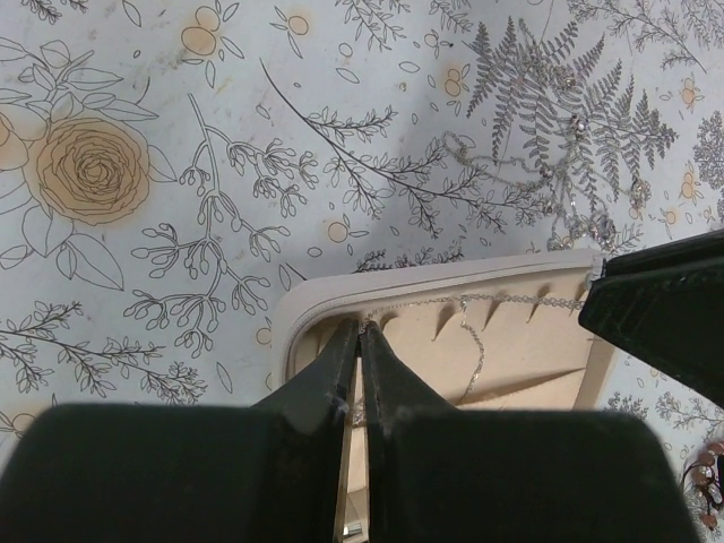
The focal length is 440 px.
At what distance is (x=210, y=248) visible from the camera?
175 mm

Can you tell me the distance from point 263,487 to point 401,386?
0.194ft

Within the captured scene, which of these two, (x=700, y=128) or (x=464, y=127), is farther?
(x=700, y=128)

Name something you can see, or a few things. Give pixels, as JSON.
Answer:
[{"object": "thin silver chain", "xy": [498, 300]}, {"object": "silvery necklace", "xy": [566, 170]}]

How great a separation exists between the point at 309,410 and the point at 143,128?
0.461 ft

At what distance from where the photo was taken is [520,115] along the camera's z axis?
230 mm

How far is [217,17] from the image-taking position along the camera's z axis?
17.4 cm

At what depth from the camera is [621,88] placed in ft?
0.84

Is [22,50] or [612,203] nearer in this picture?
[22,50]

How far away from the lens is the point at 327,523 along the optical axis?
0.07 meters

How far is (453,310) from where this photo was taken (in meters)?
0.17

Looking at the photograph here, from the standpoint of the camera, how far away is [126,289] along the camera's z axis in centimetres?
16.4

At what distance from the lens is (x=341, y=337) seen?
0.416 feet

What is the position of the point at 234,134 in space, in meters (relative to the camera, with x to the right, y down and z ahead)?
(-0.052, -0.058, 0.177)

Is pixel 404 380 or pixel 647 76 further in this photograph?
pixel 647 76

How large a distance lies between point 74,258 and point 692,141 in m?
0.35

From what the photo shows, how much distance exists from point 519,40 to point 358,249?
0.471 ft

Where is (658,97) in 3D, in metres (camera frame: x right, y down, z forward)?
(0.182, -0.111, 0.269)
